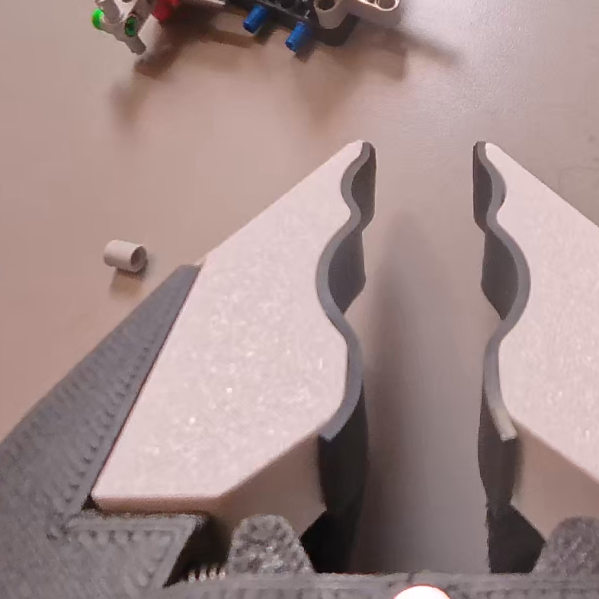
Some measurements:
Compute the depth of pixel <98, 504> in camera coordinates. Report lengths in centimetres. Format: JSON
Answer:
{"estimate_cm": 7.3}
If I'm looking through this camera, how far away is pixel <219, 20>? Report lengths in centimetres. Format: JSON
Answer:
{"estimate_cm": 19.9}
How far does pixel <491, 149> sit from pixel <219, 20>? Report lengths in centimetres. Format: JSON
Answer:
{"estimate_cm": 12.0}
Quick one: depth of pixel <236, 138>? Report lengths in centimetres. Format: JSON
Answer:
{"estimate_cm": 18.6}
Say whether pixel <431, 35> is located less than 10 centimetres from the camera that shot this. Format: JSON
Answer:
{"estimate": false}
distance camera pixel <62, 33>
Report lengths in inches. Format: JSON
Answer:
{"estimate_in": 8.4}
